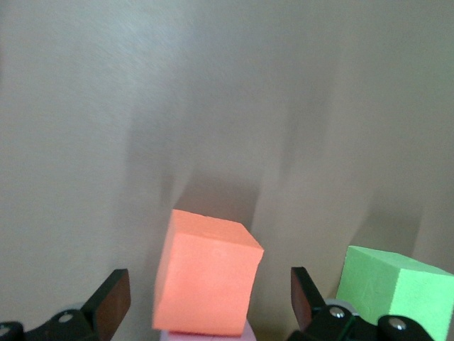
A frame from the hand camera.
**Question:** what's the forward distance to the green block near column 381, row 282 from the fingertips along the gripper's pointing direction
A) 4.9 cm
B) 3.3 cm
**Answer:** A)

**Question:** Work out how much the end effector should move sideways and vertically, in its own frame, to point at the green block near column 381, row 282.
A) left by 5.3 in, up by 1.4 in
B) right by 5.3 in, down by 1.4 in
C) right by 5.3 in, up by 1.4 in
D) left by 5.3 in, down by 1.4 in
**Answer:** B)

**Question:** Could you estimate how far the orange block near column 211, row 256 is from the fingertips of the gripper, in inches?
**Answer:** 0.4 in.

